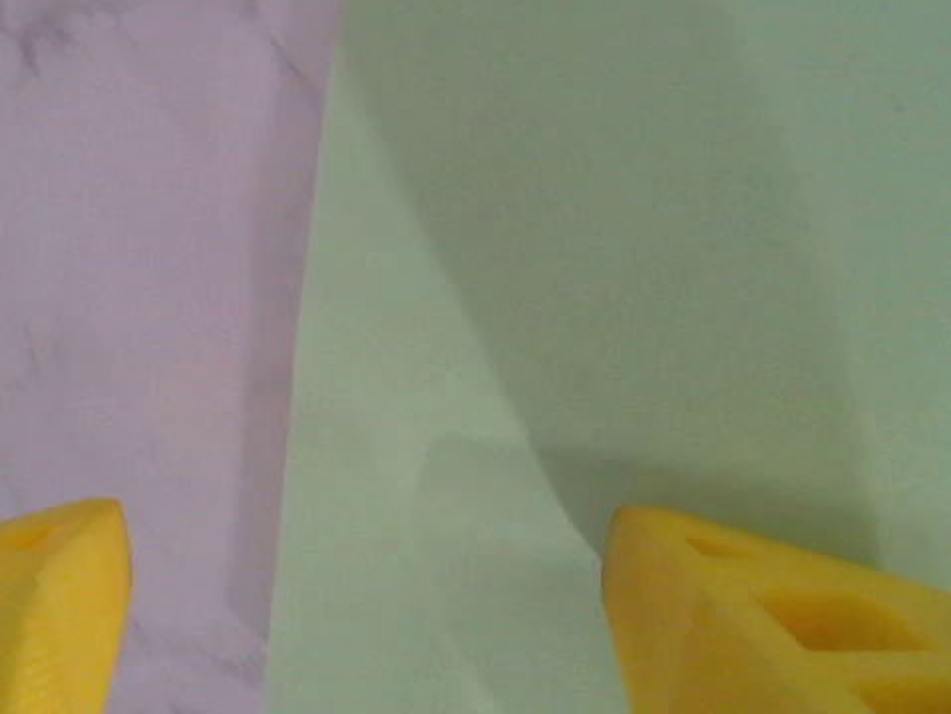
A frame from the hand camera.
1. Hey, is the hand aimed at the paper at (625,158) to within about 0.9 inches?
1) No
2) Yes
1)
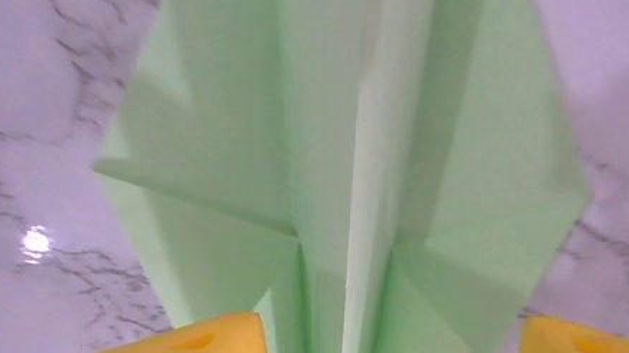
2. Hey, is the hand aimed at the paper plane at (362,160) to within about 1 inch?
1) Yes
2) No
1)
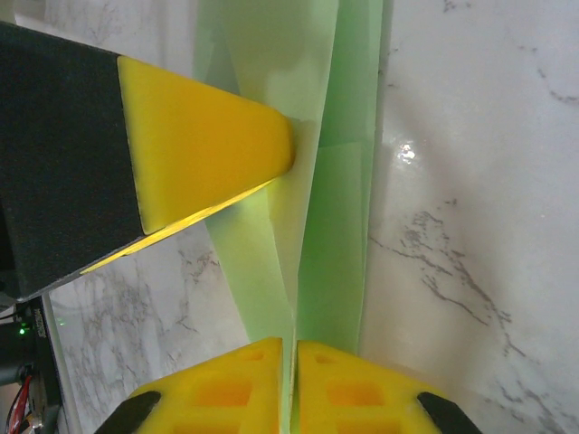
3. Hey, is the hand aimed at the folded paper at (340,226) to within about 0.9 inches?
1) Yes
2) No
2)
